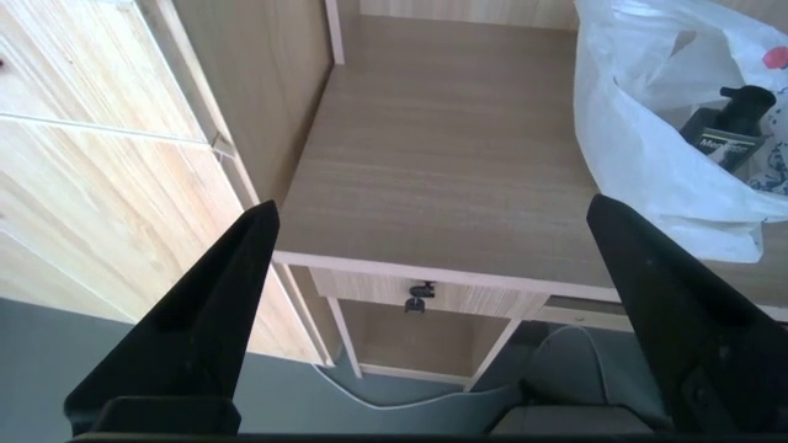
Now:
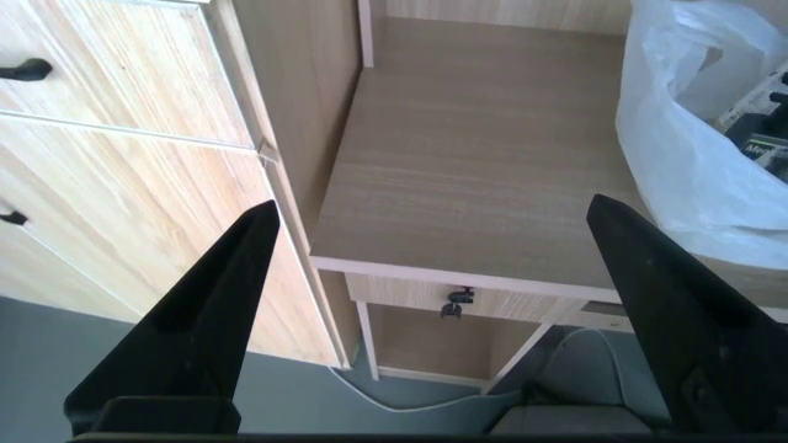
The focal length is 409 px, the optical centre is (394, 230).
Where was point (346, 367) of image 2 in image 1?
[329, 364]
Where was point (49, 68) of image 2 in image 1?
[1, 63]
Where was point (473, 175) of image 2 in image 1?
[437, 170]
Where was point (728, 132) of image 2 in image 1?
[684, 127]
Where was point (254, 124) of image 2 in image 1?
[205, 119]
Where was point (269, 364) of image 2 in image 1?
[253, 362]
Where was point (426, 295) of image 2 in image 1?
[390, 290]
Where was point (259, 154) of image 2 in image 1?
[213, 148]
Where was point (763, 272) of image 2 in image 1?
[719, 265]
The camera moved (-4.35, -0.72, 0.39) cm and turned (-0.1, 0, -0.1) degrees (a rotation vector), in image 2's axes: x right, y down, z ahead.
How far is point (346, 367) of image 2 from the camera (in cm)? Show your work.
Match in image 1: (329, 364)
Lens distortion: small
Corrected for the turn = (329, 364) rotated by (0.1, 0, 0.1) degrees = (329, 363)
Parallax in x = 329 - 346 = -17 px
Pixels from centre = 329 - 394 = -65 px
Depth = (focal length * move right - pixels from centre * move ahead) / parallax = (409 * (-4.35) - (-65) * 0.39) / (-17) = (-1779.15 - (-25.35)) / (-17) = -1753.8 / (-17) = 103.2 cm
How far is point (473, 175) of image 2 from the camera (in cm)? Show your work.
Match in image 1: (437, 170)
Lens distortion: small
Corrected for the turn = (437, 170) rotated by (0.1, 0, 0.1) degrees = (437, 169)
Parallax in x = 437 - 473 = -36 px
Pixels from centre = 437 - 394 = 43 px
Depth = (focal length * move right - pixels from centre * move ahead) / parallax = (409 * (-4.35) - 43 * 0.39) / (-36) = (-1779.15 - 16.77) / (-36) = -1795.92 / (-36) = 49.9 cm
